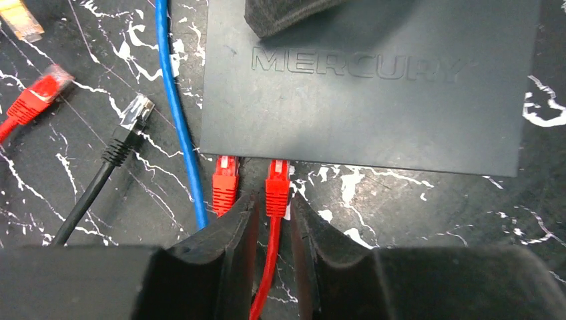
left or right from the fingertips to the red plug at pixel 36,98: left
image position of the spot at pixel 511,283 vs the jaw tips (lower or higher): lower
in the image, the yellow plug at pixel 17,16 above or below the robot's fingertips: above
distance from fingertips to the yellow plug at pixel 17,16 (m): 0.156
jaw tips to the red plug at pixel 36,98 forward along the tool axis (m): 0.055
